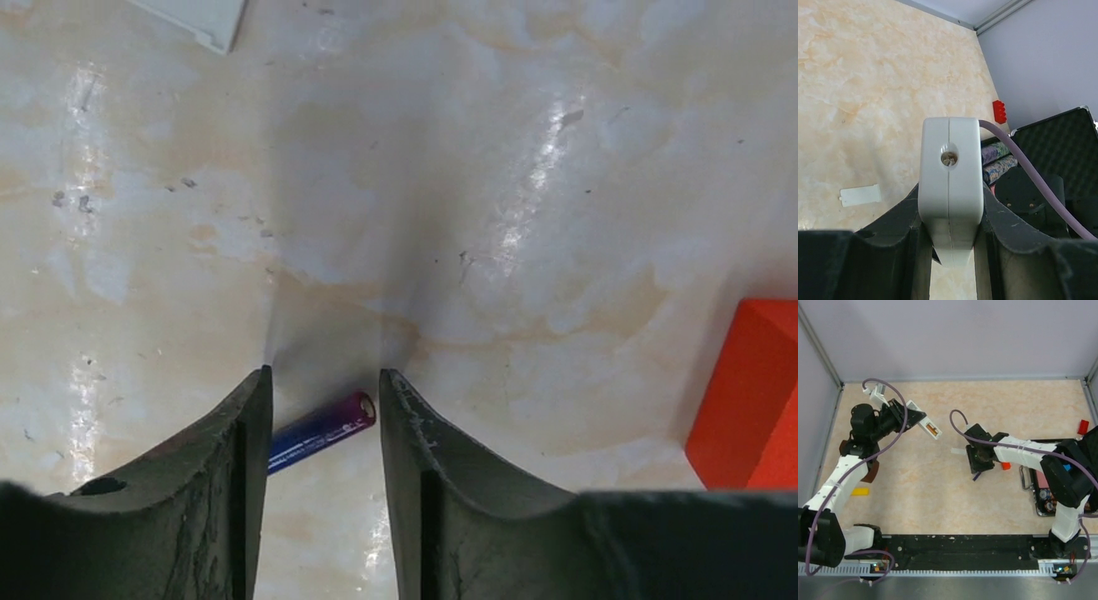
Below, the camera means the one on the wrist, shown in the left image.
* **the red block at column 790, row 396 left or right of hand:** right
* **fingertip-to-purple battery at column 320, row 428 distance:** 17 millimeters
* **measured depth of the red block at column 790, row 396:** 113 millimeters
